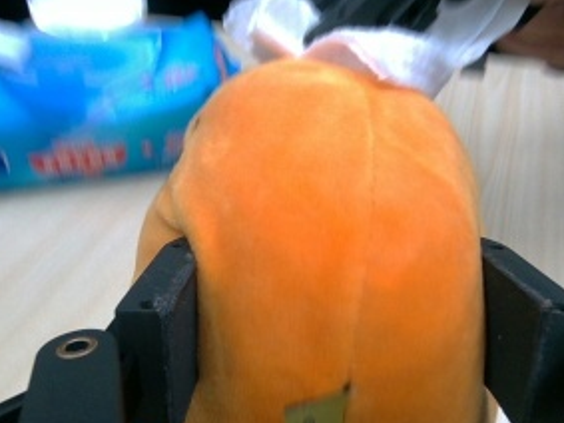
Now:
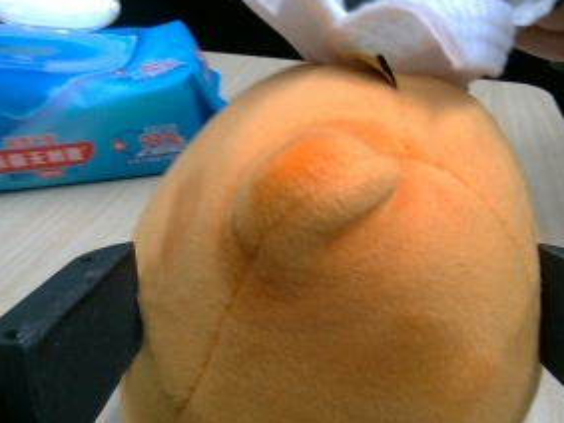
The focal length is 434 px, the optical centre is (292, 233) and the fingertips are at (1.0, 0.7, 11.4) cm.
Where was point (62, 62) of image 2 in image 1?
[98, 73]
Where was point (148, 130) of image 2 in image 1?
[171, 133]
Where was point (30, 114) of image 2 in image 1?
[73, 121]
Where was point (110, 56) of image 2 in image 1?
[139, 62]
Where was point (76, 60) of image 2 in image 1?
[110, 69]
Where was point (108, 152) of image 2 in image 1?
[138, 153]
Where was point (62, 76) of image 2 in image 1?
[98, 87]
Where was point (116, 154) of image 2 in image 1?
[145, 154]
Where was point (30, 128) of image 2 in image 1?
[73, 134]
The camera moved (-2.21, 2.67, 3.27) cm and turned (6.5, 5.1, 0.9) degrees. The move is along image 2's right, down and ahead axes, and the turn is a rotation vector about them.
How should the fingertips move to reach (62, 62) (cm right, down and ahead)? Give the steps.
Same point in image 1: (98, 73)
Lens distortion: small
Corrected for the turn = (98, 73) rotated by (-6.5, -5.1, -0.9) degrees = (55, 124)
Disparity in y = 124 - 62 = 62 px
Pixels from centre = 124 - 233 = -109 px
Depth = (focal length × move down - pixels from centre × move ahead) / disparity = (434 × 2.67 - (-109) × 3.27) / 62 = (1158.78 - (-356.43)) / 62 = 1515.21 / 62 = 24.4 cm
Right of the camera = (x - centre x) × depth / focal length = (62 - 292) × 24.4 / 434 = -12.9 cm
Down from the camera = (y - centre y) × depth / focal length = (62 - 233) × 24.4 / 434 = -9.6 cm
From the fingertips = (right, down, depth) - fingertips = (-12.9, -9.6, 24.4) - (1.0, 0.7, 11.4) = (-13.9, -10.3, 13.0) cm
Would closing now pinch that exact spot? no
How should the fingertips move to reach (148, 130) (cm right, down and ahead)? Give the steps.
Same point in image 1: (171, 133)
Lens distortion: small
Corrected for the turn = (171, 133) rotated by (-6.5, -5.1, -0.9) degrees = (130, 184)
Disparity in y = 184 - 130 = 54 px
Pixels from centre = 184 - 233 = -49 px
Depth = (focal length × move down - pixels from centre × move ahead) / disparity = (434 × 2.67 - (-49) × 3.27) / 54 = (1158.78 - (-160.23)) / 54 = 1319.01 / 54 = 24.4 cm
Right of the camera = (x - centre x) × depth / focal length = (148 - 292) × 24.4 / 434 = -8.1 cm
Down from the camera = (y - centre y) × depth / focal length = (130 - 233) × 24.4 / 434 = -5.8 cm
From the fingertips = (right, down, depth) - fingertips = (-8.1, -5.8, 24.4) - (1.0, 0.7, 11.4) = (-9.1, -6.5, 13.0) cm
Would closing now pinch that exact spot? no
